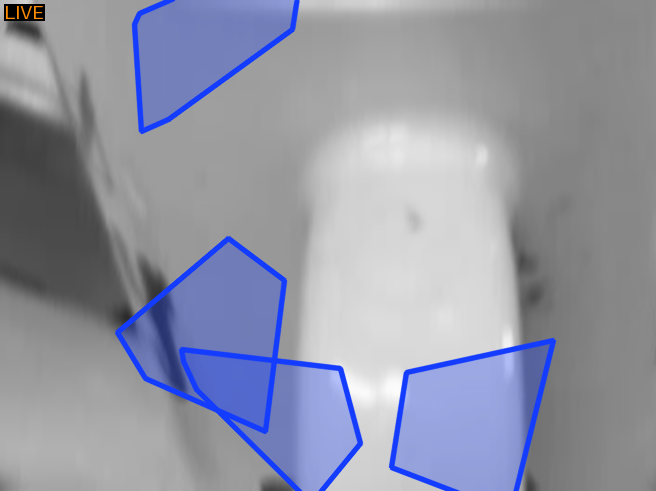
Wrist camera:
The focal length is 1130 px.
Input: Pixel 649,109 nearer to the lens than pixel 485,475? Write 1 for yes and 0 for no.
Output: 0
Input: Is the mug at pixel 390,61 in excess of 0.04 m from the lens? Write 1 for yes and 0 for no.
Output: 1
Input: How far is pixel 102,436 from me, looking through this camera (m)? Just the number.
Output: 0.251
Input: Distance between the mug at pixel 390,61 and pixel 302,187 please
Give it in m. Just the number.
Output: 0.016
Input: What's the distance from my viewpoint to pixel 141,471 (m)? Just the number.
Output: 0.245
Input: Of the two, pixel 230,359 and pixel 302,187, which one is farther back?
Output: pixel 230,359
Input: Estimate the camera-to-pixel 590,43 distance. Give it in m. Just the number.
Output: 0.100
